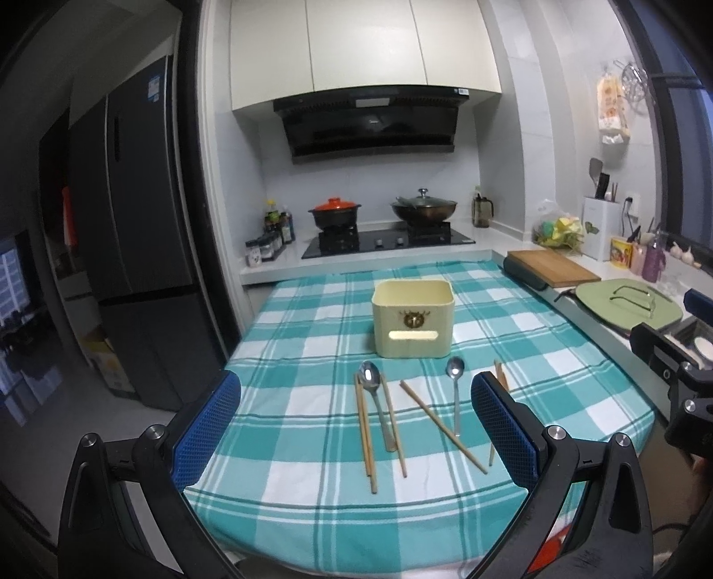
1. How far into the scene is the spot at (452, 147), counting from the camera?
1285 millimeters
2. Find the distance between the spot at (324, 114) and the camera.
1104 millimeters
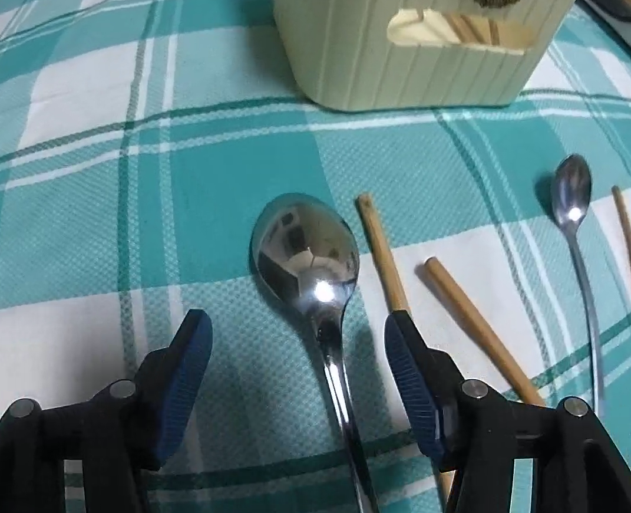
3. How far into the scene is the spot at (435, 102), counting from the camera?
189 millimeters
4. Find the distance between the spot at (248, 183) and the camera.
161 millimeters
